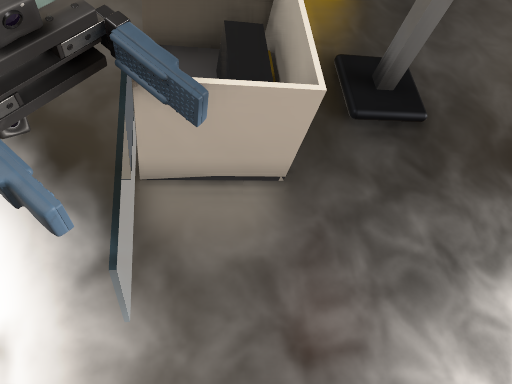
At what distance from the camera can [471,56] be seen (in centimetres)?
59.3

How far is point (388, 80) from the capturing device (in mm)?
486

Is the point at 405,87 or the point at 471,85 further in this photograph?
the point at 471,85

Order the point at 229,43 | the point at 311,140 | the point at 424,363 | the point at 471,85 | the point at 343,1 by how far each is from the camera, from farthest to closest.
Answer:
the point at 343,1 > the point at 471,85 > the point at 311,140 > the point at 229,43 > the point at 424,363

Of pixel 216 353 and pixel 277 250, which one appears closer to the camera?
pixel 216 353

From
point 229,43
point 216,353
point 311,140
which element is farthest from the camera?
point 311,140

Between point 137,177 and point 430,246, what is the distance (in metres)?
0.29

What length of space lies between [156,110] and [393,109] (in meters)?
0.29

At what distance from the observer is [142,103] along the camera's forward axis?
303 mm

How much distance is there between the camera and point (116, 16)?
264 mm

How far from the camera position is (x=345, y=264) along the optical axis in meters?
0.39

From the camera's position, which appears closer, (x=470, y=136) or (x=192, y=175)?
(x=192, y=175)

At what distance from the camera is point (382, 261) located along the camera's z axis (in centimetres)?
39.8

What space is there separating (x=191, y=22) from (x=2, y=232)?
28.0cm

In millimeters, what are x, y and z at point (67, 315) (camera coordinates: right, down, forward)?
(-145, 95, 321)

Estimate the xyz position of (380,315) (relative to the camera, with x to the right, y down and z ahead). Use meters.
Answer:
(0.110, 0.110, 0.371)

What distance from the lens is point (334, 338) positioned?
35.2 cm

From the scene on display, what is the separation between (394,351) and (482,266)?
0.14m

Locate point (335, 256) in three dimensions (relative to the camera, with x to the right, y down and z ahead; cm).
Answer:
(7.4, 6.0, 39.1)

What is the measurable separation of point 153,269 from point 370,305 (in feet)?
0.63

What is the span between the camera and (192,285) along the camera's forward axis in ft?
1.15

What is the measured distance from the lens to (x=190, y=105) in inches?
10.09

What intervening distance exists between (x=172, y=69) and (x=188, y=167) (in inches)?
5.52
